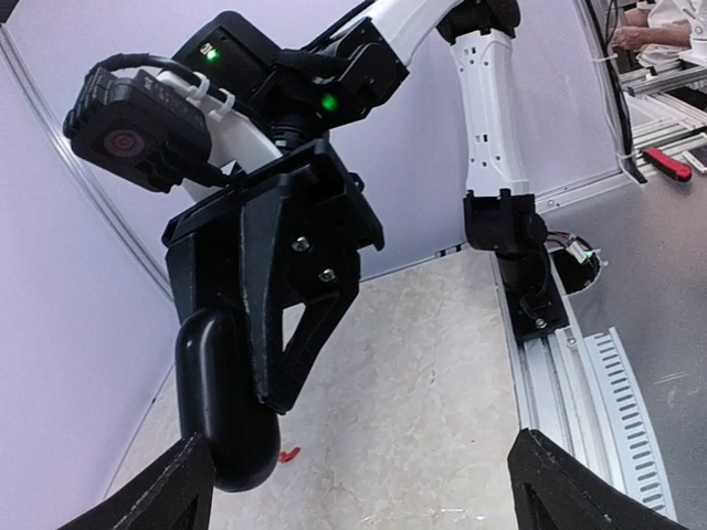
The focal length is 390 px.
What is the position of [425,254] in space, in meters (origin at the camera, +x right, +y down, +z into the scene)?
(0.138, -0.022, 0.752)

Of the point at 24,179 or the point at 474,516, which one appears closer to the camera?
the point at 474,516

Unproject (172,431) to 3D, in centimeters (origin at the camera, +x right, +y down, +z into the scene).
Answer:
(-33.2, 30.2, 61.7)

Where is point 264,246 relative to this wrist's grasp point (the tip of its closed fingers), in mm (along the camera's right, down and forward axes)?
(-34, -58, 47)

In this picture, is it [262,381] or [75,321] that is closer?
[262,381]

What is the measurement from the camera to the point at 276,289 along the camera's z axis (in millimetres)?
138

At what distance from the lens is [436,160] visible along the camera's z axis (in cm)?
63.9

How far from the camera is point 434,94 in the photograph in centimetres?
57.4

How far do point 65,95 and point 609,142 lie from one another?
1.095 metres

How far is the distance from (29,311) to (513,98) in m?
0.865

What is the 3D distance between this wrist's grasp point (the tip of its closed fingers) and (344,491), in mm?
352

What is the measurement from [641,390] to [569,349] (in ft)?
0.328

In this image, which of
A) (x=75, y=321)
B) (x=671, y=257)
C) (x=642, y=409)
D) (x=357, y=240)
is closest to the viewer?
(x=357, y=240)

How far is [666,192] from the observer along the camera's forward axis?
1.542 ft

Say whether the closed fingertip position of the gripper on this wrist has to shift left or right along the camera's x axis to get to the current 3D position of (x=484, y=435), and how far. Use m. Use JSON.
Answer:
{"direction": "right", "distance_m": 0.133}

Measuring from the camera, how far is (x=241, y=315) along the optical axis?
5.37 inches

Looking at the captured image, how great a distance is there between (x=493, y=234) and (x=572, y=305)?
0.143 m

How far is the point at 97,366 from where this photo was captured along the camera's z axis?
67.0cm

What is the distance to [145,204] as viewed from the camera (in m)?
0.780

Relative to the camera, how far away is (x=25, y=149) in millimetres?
611

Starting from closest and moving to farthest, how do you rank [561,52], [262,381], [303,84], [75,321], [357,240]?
[262,381], [357,240], [303,84], [561,52], [75,321]

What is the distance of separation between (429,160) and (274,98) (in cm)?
46.2

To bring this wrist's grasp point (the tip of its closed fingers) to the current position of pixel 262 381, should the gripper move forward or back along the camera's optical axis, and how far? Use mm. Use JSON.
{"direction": "forward", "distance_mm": 33}

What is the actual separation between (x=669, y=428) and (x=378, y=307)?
45.8 cm

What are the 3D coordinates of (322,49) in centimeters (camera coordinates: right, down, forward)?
(-2.5, -16.7, 26.9)

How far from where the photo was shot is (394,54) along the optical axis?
0.259 meters
